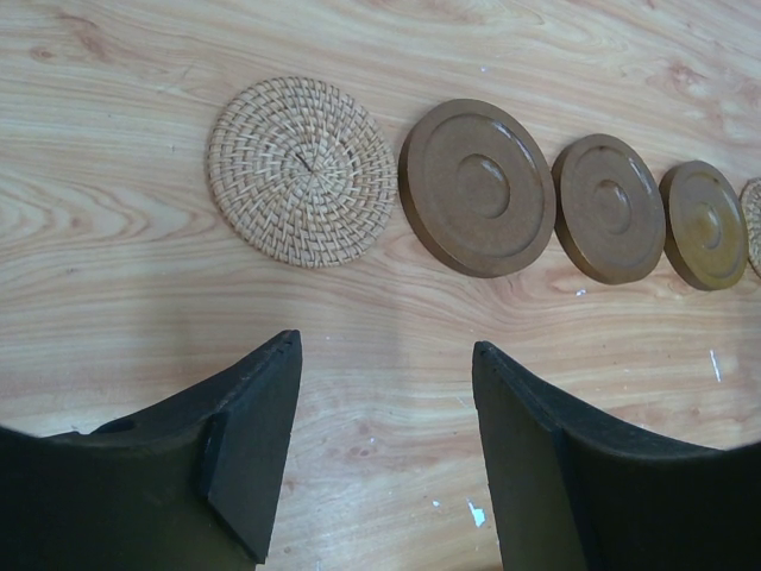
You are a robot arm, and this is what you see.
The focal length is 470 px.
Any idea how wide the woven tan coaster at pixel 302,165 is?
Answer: 9.6 centimetres
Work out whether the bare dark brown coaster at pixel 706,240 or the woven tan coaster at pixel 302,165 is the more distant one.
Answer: the bare dark brown coaster
